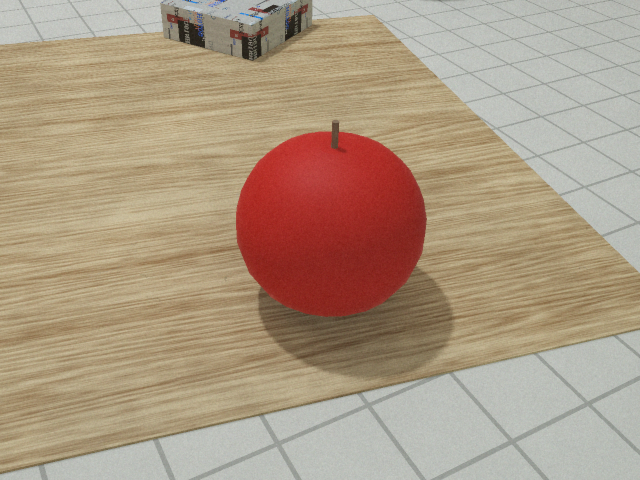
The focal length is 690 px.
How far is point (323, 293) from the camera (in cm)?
24.3
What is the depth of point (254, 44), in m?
0.468
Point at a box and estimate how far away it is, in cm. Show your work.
Location: (235, 24)
Edge pixels: (163, 30), (302, 30)
Size in pixels = 302 - 163 = 139 px
Actual size ≈ 10.1 cm
Depth = focal length * actual size / size in pixels = 690 * 10.1 / 139 = 50.1 cm
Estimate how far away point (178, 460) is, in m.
0.223
